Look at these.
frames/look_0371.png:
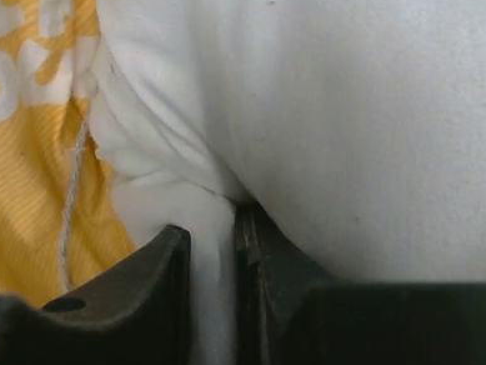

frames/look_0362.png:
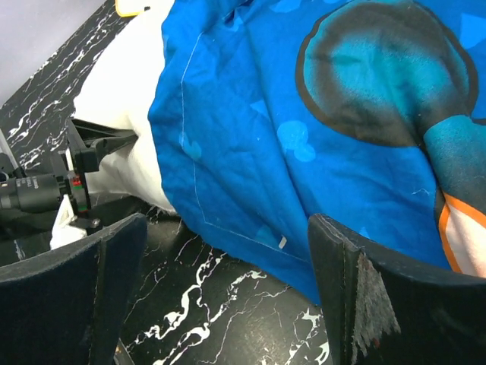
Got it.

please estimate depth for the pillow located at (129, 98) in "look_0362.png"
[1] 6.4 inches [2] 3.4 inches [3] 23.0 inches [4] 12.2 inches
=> 4
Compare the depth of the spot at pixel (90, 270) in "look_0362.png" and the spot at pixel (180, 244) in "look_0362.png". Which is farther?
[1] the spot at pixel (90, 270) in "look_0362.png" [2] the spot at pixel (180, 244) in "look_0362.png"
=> 2
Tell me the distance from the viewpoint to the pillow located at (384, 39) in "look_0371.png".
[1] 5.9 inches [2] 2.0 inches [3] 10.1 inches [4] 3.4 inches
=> 4
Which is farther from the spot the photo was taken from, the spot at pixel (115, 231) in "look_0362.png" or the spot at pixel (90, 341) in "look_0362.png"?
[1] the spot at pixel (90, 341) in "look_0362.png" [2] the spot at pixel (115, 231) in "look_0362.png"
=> 2
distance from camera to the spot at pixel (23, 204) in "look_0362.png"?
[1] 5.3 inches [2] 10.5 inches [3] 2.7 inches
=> 2
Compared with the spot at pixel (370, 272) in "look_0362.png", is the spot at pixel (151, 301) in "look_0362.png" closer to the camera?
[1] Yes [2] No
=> 2
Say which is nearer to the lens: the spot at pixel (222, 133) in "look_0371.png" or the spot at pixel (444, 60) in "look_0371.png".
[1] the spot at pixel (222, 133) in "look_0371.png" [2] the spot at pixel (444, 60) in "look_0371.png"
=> 2
